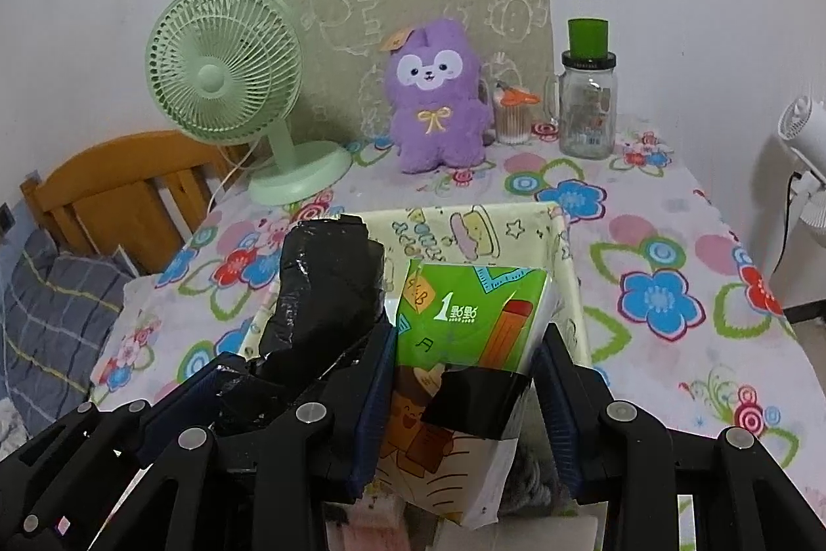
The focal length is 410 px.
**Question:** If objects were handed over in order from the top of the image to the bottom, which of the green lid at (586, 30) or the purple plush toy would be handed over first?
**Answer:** the green lid

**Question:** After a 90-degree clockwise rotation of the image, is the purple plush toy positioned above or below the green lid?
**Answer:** above

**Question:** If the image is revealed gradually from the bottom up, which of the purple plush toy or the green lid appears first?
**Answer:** the purple plush toy

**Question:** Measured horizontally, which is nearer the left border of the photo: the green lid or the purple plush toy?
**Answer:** the purple plush toy

